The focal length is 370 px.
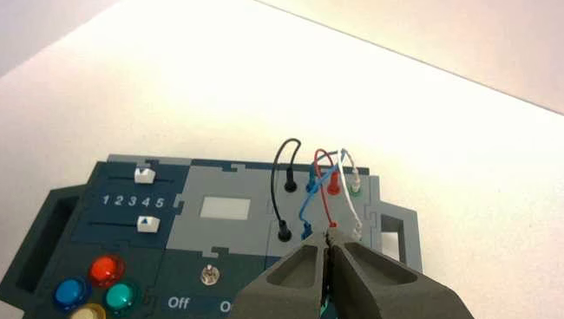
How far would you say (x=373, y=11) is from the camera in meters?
0.600

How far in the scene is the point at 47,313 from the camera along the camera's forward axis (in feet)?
1.079

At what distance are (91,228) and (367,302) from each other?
1.202 feet

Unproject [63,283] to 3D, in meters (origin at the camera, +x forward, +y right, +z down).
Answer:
(0.336, -0.196, 0.112)

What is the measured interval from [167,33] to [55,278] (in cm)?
50.2

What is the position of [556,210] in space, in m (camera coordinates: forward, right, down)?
(0.437, 0.344, 0.063)

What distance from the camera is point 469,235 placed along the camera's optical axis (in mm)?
428

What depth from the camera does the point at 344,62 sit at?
628 millimetres

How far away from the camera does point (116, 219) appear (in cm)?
38.1

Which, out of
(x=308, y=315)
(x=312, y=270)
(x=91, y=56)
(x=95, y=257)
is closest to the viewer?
(x=308, y=315)

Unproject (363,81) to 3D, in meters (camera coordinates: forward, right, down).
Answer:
(0.597, 0.132, -0.125)

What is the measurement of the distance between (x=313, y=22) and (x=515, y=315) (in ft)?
1.859

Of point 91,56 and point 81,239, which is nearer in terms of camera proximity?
point 81,239

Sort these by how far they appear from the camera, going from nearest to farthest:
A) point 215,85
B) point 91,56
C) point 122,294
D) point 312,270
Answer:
point 312,270 < point 122,294 < point 215,85 < point 91,56

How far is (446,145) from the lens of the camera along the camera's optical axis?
0.510 meters

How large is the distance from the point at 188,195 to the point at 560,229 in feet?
1.438

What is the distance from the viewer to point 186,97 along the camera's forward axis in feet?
1.992

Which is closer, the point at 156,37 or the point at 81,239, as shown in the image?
the point at 81,239

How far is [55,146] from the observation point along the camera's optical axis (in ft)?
1.857

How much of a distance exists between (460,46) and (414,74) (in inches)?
3.13

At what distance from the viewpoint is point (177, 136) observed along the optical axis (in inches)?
22.05

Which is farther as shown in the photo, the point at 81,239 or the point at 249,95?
the point at 249,95

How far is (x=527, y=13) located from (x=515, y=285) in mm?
341
